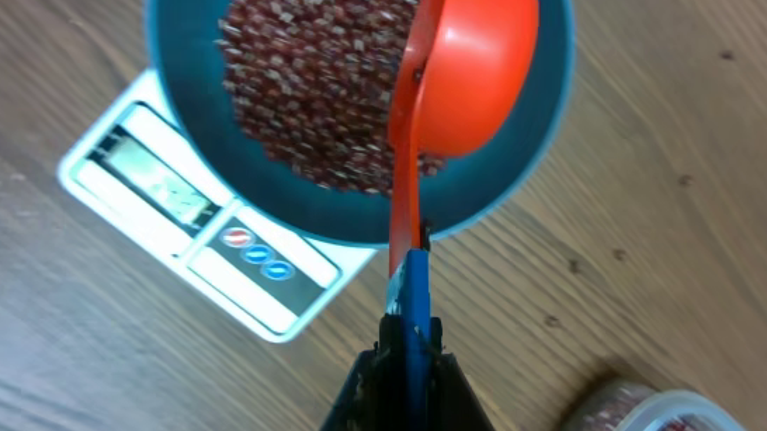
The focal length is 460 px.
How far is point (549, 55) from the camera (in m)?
0.203
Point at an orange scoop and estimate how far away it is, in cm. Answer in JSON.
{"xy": [474, 34], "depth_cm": 13.9}
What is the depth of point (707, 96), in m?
0.338
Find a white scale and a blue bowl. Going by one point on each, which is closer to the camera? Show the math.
White scale: pixel (271, 274), depth ≈ 25.9 cm
Blue bowl: pixel (343, 218), depth ≈ 20.4 cm
Compare the depths: 20.4 < 25.9
Closer to the camera: blue bowl
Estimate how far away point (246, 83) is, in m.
0.210
